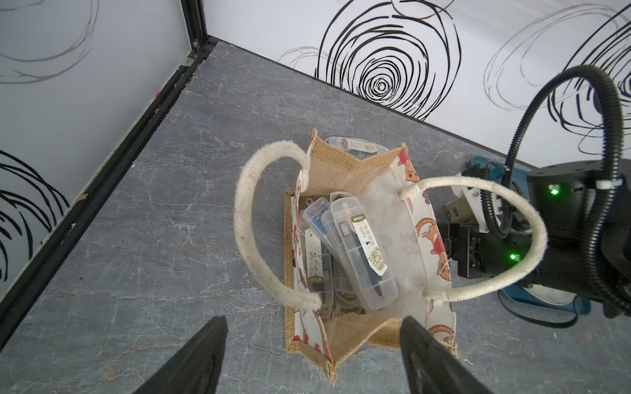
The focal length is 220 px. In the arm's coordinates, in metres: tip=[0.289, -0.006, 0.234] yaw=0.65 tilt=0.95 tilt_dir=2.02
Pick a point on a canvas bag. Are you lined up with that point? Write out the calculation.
Canvas bag: pixel (380, 178)
Going straight down, the gripper lands at: (267, 318)
Error right in the image: about 0.129 m
Error up in the image: about 0.161 m
Image right, in the arm's axes = (cos(yaw), sin(yaw)) = (cos(0.65), sin(0.65)) = (0.796, 0.605)
Image up, in the arm's axes = (-sin(yaw), cos(yaw)) = (-0.605, 0.796)
Move = error right * image right + error up * image up = 0.129 * (0.796, 0.605) + 0.161 * (-0.605, 0.796) = (0.005, 0.206) m
Target = tip + move = (0.289, -0.006) + (0.005, 0.206) = (0.294, 0.200) m
Length of the move = sqrt(0.005^2 + 0.206^2) = 0.206 m
Lined up (within 0.02 m)? 0.206 >= 0.02, so no
